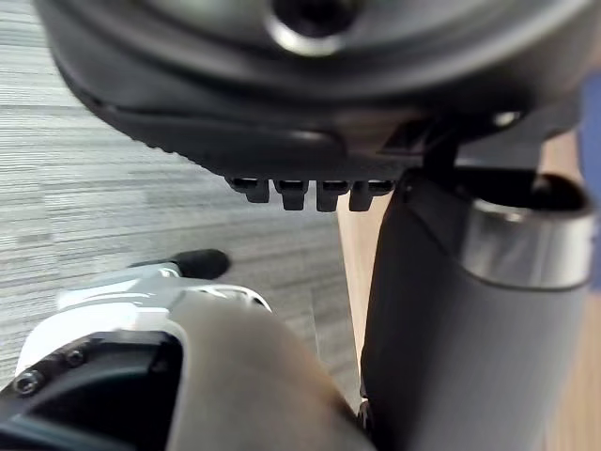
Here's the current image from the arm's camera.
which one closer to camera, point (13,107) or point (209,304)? point (209,304)
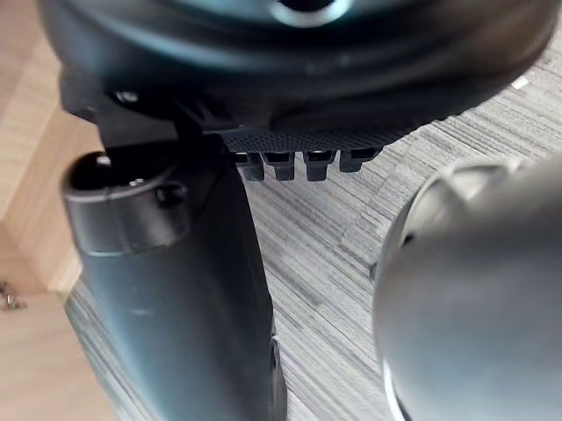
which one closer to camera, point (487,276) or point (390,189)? point (487,276)
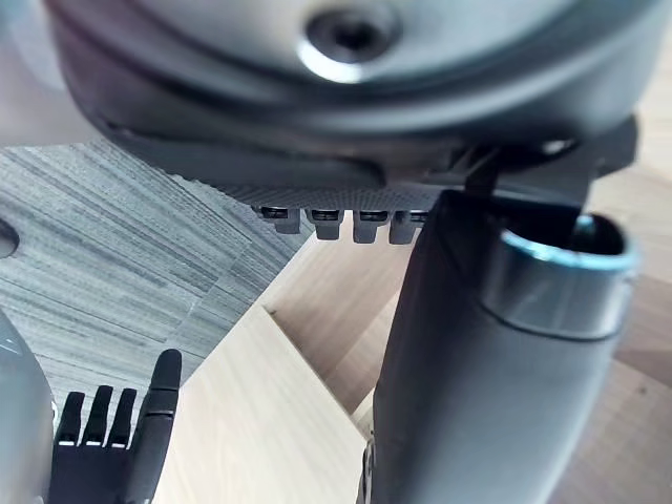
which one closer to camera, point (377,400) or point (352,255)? point (377,400)
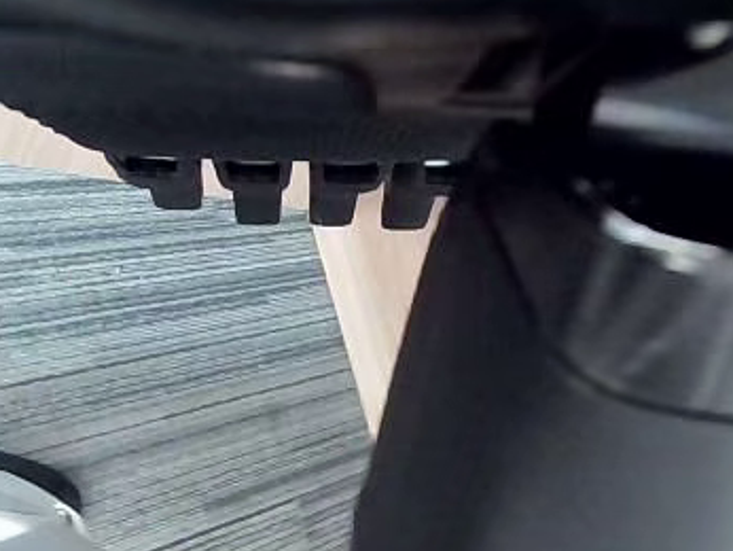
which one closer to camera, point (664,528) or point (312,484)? point (664,528)
